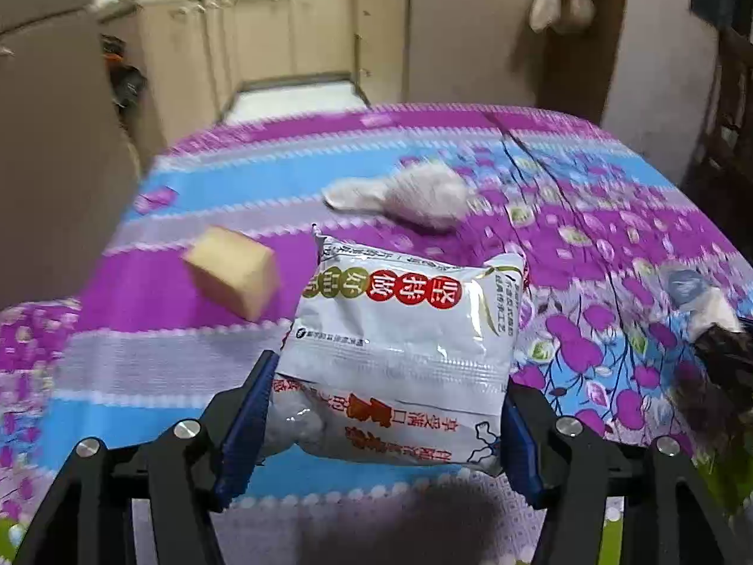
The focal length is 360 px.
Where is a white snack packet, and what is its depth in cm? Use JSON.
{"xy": [405, 344], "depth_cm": 8.7}
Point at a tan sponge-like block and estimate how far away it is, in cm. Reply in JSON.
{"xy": [232, 272], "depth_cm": 17.4}
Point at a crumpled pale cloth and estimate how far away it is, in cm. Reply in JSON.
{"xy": [412, 196], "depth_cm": 22.9}
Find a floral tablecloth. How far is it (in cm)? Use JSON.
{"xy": [168, 363], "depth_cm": 16.3}
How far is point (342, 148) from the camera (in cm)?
33.8
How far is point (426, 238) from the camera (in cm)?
23.7
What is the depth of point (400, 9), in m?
0.932
